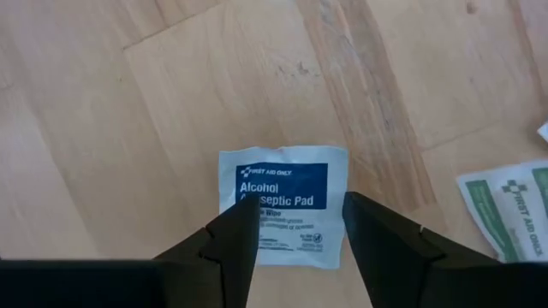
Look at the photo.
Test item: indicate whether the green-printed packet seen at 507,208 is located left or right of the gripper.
right
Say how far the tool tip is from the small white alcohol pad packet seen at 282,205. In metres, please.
0.008 m
